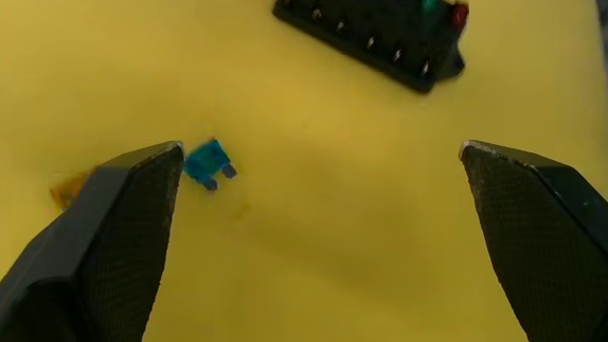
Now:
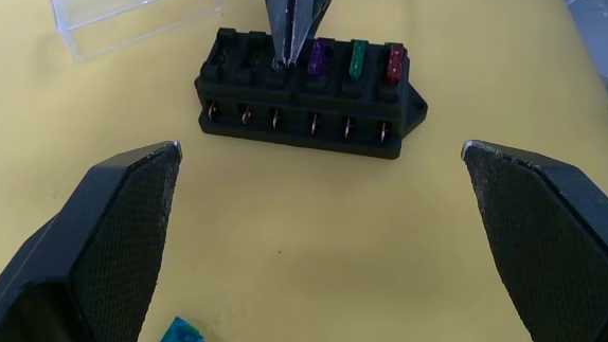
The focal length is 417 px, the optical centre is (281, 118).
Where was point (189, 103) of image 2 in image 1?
out of view
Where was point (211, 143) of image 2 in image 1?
[275, 26]
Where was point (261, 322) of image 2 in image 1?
[279, 166]
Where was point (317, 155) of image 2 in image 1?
[362, 69]
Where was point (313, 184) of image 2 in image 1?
[351, 89]
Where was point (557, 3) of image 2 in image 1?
[599, 38]
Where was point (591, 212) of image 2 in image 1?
on the gripper
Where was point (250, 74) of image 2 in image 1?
out of view
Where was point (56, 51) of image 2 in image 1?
out of view
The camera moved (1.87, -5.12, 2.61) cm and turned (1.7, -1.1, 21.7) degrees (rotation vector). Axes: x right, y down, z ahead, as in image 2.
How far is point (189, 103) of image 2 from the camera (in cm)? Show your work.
Match in image 1: out of view, so can't triangulate
Depth by eye: about 21.9 cm
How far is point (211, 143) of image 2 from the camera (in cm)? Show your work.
Match in image 1: (275, 26)
Lens distortion: small
With the camera's turn undone = (275, 26) rotated by (-1.7, 1.1, -21.7) degrees = (252, 46)
Parallax in y = 46 - 143 = -97 px
Pixels from centre = 46 - 118 = -72 px
Depth = (focal length * move down - pixels from centre * move ahead) / parallax = (417 * (-5.12) - (-72) * 2.61) / (-97) = (-2135.04 - (-187.92)) / (-97) = -1947.12 / (-97) = 20.1 cm
